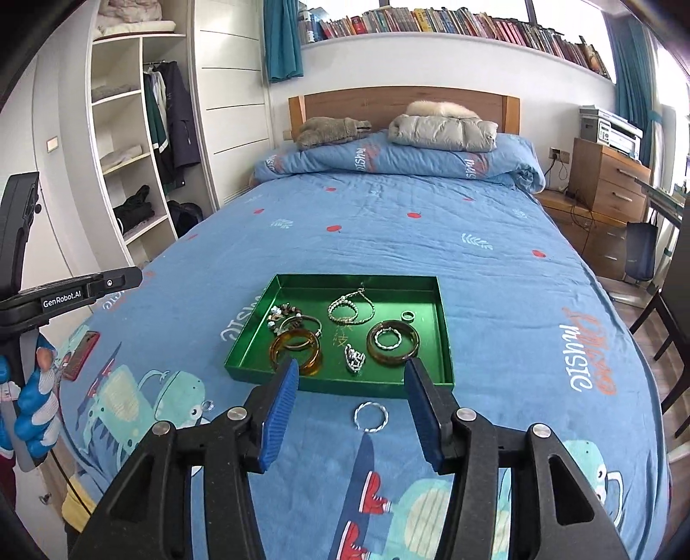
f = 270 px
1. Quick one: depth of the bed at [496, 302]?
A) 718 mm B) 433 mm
B
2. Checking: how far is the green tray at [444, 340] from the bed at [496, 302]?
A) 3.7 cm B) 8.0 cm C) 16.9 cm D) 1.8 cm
C
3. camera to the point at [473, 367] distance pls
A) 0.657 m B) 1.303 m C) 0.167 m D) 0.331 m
D
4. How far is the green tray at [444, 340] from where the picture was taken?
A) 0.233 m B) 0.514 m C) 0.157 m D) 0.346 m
D
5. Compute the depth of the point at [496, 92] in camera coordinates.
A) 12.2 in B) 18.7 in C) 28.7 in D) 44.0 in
D
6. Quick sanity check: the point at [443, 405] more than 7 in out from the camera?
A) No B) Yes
A
